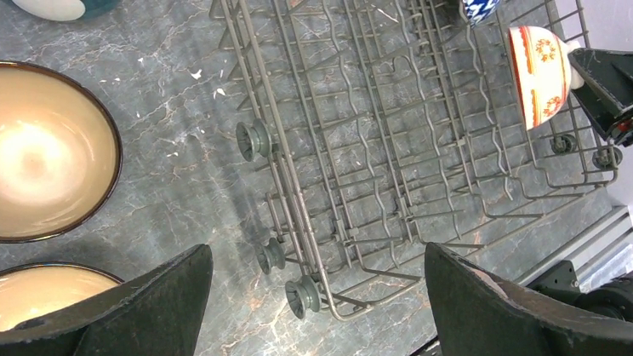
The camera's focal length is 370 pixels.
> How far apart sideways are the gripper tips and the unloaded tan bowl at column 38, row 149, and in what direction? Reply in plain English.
Best guess: 204 mm left.
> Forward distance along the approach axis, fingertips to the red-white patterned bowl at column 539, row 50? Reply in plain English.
264 mm or so.
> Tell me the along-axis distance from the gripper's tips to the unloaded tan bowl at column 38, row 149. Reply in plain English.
122 mm forward.
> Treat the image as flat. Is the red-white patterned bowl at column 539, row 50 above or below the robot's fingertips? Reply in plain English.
In the image, the red-white patterned bowl at column 539, row 50 is above the robot's fingertips.
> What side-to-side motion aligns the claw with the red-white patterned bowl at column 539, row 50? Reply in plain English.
From here, 219 mm right.
